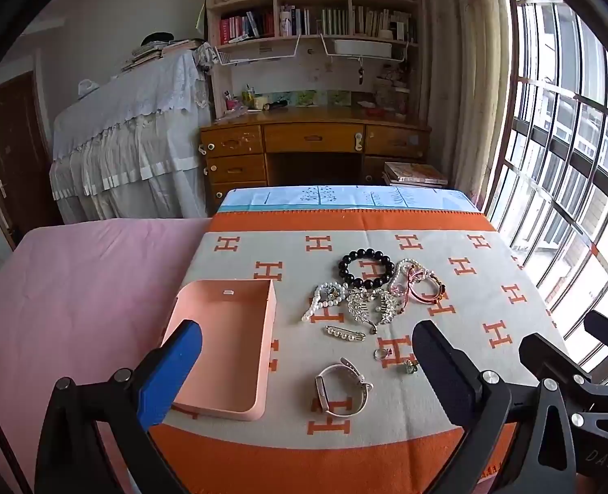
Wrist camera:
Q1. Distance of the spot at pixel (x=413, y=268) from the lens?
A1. 0.393 meters.

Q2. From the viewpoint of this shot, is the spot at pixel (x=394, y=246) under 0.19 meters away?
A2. Nope.

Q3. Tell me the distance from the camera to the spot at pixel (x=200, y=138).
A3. 1.138 meters.

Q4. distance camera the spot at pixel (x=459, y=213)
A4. 0.524 meters.

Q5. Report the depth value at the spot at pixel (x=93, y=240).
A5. 0.724 meters.

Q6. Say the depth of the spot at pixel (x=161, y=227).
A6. 0.750 meters.

